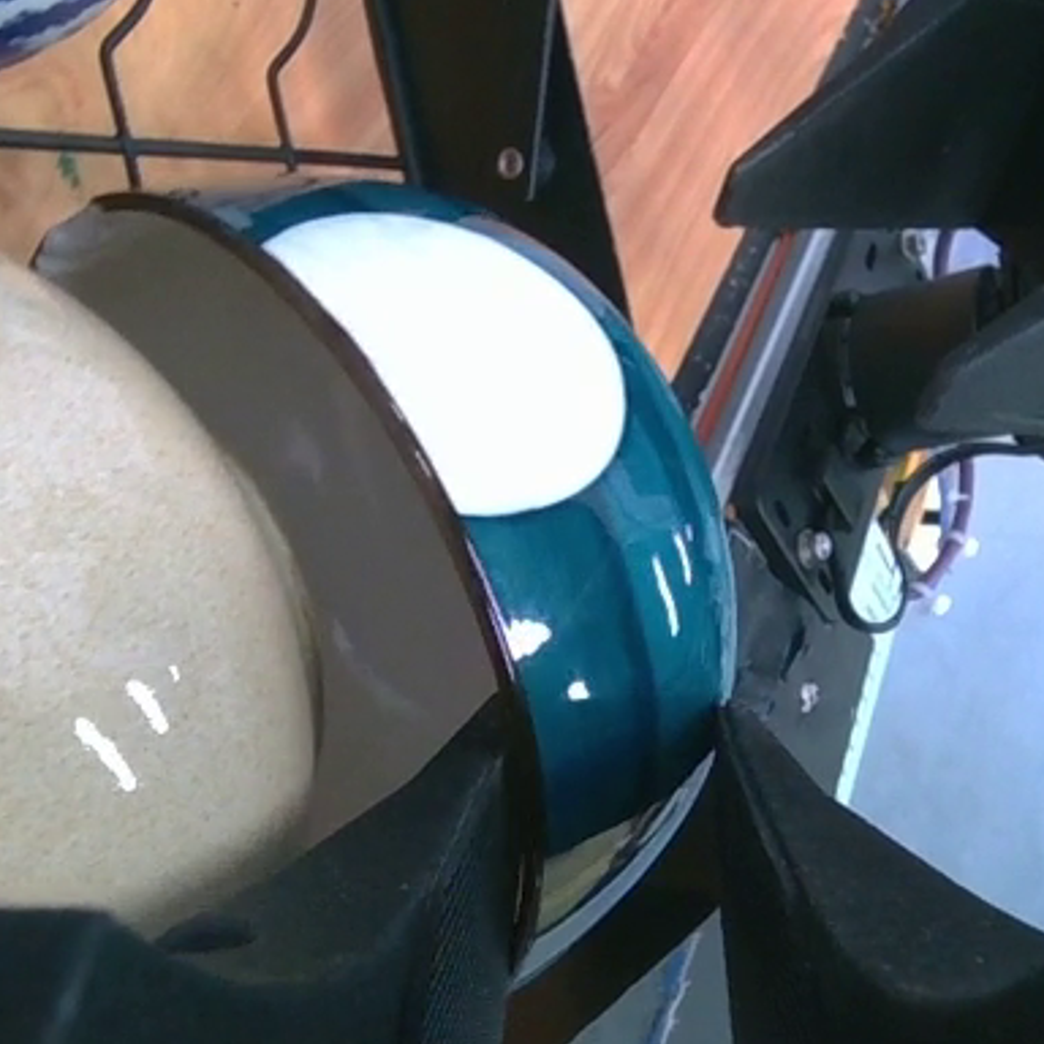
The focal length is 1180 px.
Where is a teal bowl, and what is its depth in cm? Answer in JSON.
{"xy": [365, 327], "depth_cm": 11.3}
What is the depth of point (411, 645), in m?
0.111
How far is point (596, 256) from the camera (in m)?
0.235
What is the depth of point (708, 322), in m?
0.392
